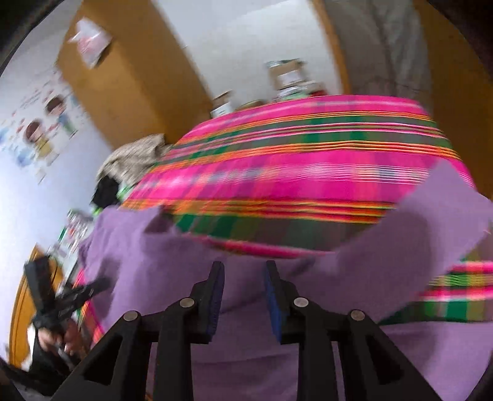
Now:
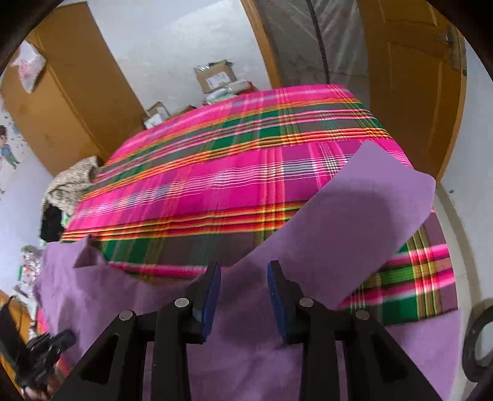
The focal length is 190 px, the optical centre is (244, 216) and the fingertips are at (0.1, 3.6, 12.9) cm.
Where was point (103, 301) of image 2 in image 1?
[172, 270]
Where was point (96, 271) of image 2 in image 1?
[169, 240]
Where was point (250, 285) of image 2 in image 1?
[346, 272]
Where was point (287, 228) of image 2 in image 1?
[380, 222]
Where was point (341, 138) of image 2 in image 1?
[419, 152]
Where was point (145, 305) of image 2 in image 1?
[233, 278]
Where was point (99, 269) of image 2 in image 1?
[173, 238]
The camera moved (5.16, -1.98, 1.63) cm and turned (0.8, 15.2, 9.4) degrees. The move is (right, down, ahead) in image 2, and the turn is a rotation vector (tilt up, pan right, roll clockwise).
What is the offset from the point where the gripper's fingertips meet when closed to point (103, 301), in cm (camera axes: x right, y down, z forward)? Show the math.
Same point in image 1: (172, 270)
Lens distortion: too large to triangulate
Depth ≈ 16.5 cm
Right of the camera ≈ -17.2 cm
Down from the camera ≈ 10.5 cm
From the fingertips = (right, down, depth) - fingertips = (-17.2, 10.5, 16.5) - (0.1, 3.6, 12.9) = (-17.3, 6.9, 3.6) cm
Between the fingers? no
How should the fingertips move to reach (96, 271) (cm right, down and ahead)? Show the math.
Same point in image 1: (169, 240)
Lens distortion: too large to triangulate
Depth ≈ 18.0 cm
Right of the camera ≈ -18.9 cm
Down from the camera ≈ 7.1 cm
From the fingertips = (right, down, depth) - fingertips = (-18.9, 7.1, 18.0) - (0.1, 3.6, 12.9) = (-19.0, 3.5, 5.1) cm
Between the fingers? no
